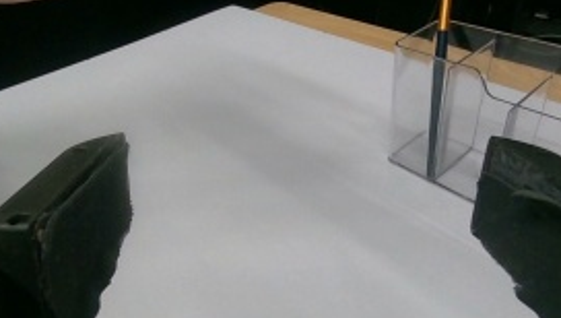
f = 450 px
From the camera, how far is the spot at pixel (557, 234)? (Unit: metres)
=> That's 0.073 m.
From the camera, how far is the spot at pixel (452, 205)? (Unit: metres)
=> About 0.325 m.
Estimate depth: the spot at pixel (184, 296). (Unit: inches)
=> Approximately 11.0 in.
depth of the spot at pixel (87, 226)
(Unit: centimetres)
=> The spot at pixel (87, 226) sits about 7.5 cm away.
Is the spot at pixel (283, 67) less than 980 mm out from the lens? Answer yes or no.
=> yes
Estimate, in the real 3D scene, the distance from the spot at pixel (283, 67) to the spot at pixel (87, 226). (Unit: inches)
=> Looks like 18.2 in.
